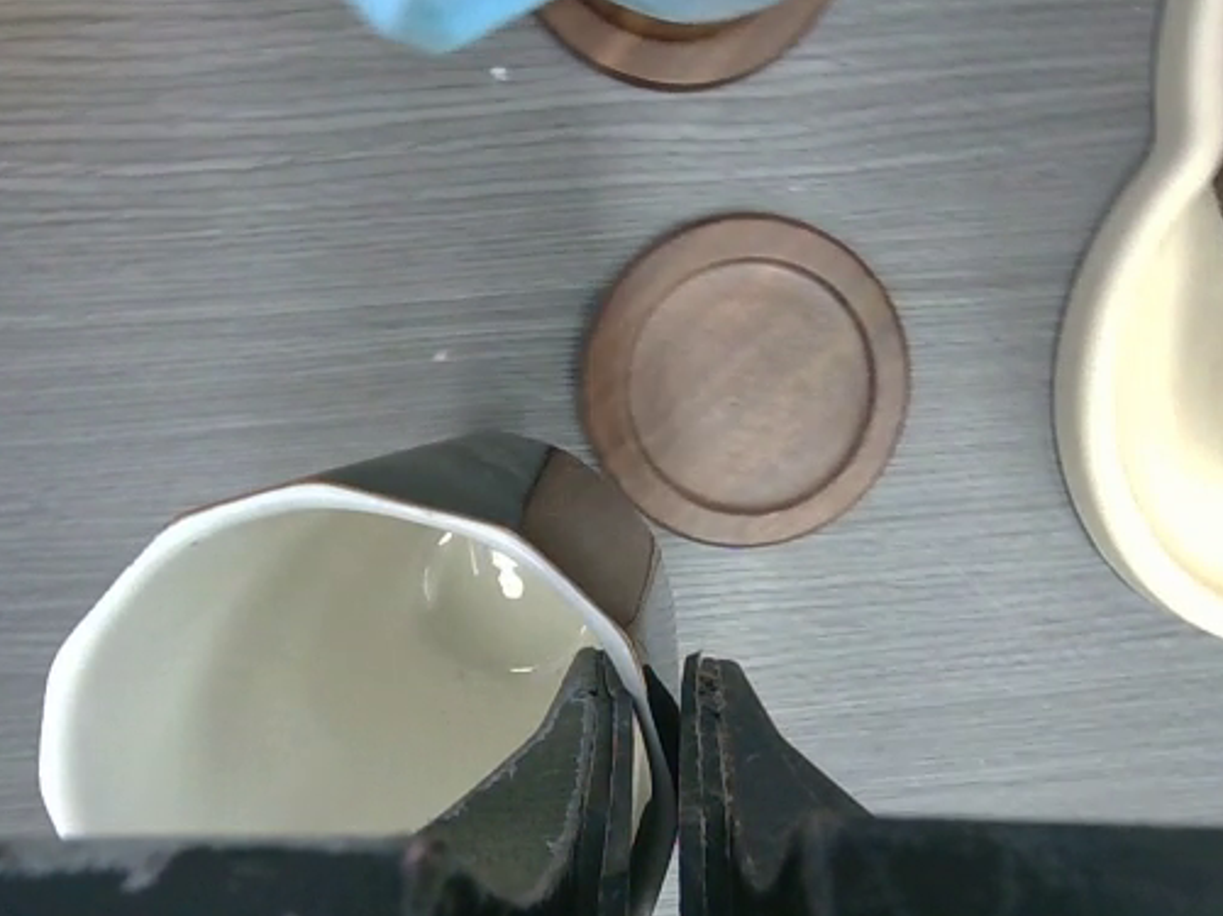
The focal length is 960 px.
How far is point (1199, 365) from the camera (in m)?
0.27
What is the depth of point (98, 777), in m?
0.13
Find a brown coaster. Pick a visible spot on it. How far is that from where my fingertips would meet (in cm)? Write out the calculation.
Where the fingertips would meet: at (661, 675), depth ≈ 14.9 cm
Brown coaster: at (748, 355), depth ≈ 26.0 cm
Forward = object depth - fingertip depth = 26.0 - 14.9 = 11.1 cm
Right of the fingertips ≈ 2.1 cm
Down from the fingertips ≈ -7.3 cm
Distance = sqrt(forward^2 + right^2 + down^2) = sqrt(11.1^2 + 2.1^2 + (-7.3)^2) = 13.5 cm
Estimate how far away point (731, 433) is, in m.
0.27
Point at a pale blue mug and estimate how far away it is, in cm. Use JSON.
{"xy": [433, 8], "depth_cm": 15.5}
